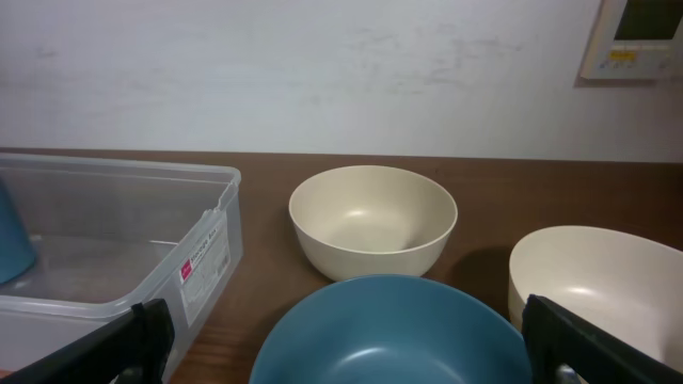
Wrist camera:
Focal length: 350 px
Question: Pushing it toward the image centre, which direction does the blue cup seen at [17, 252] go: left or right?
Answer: right

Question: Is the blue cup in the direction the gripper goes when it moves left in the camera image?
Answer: yes

